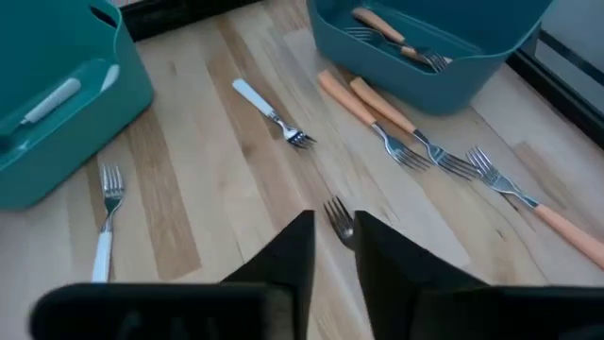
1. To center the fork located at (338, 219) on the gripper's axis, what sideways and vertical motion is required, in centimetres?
2.6 to the right, 11.6 down
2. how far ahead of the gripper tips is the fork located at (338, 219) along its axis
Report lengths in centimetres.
20.6
